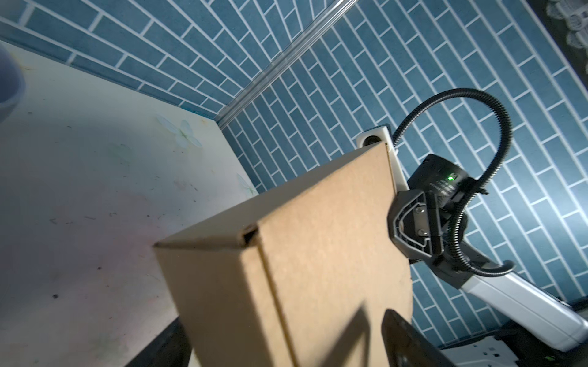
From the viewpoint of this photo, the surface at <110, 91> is 37.7 cm away.
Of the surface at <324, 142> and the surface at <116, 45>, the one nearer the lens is the surface at <116, 45>.
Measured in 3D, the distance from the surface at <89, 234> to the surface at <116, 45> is 34.1 cm.
